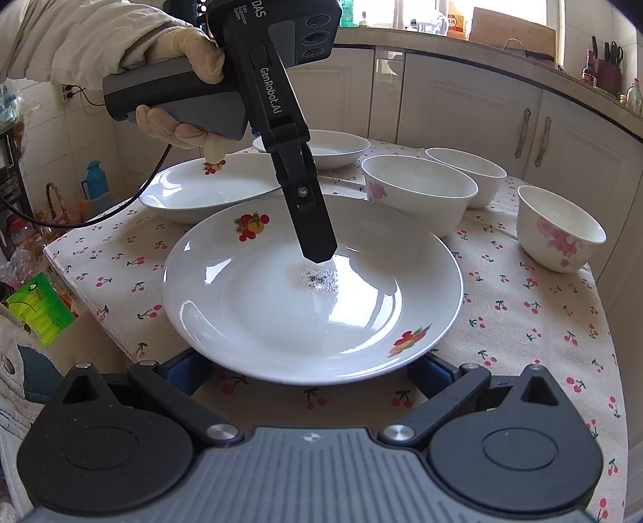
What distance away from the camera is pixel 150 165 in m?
1.417

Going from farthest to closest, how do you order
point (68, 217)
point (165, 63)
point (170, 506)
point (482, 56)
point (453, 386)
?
point (68, 217)
point (482, 56)
point (165, 63)
point (453, 386)
point (170, 506)

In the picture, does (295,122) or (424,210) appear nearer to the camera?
(295,122)

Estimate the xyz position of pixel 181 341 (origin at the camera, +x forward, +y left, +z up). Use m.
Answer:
(0.164, 0.077, -0.038)

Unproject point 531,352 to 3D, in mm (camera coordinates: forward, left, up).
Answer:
(155, -147, -50)

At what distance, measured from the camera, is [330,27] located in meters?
0.153

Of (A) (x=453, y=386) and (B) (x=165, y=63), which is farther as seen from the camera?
(B) (x=165, y=63)

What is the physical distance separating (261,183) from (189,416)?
0.335 meters

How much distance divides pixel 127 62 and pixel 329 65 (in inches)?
30.27

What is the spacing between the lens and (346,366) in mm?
140

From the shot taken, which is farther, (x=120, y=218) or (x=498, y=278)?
(x=120, y=218)

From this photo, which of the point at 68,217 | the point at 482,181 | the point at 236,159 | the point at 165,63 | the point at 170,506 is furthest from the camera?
the point at 68,217

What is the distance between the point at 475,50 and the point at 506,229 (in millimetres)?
549

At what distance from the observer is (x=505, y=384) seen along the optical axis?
7.6cm

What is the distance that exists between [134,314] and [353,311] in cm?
14.5

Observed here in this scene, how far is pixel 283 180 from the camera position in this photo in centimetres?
13.8

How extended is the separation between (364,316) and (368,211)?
8.9cm

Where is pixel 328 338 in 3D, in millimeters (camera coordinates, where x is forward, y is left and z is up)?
(153, -9, -31)

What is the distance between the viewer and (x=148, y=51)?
0.155m

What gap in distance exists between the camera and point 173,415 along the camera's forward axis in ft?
0.203

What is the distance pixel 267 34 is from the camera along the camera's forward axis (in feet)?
0.413

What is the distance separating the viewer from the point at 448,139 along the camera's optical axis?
0.698 metres

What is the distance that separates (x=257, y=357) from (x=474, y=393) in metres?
0.100
